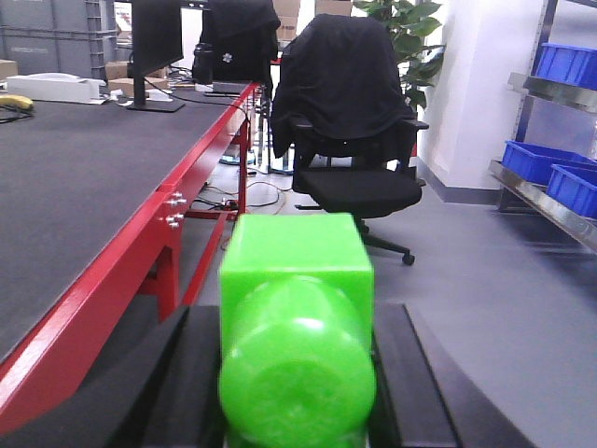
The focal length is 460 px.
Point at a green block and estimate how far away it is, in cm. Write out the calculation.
Location: (296, 308)
Opposite edges: (220, 330), (372, 330)
Size in the image = 372 − 220 = 152 px
True size ≈ 2.9 cm
Distance = focal length × true size / size in the image = 460 × 2.9 / 152 = 8.8 cm
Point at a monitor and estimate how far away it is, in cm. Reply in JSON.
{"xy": [153, 42], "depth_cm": 159.7}
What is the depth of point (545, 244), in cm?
253.9
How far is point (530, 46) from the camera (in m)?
2.661
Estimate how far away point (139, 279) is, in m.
0.777
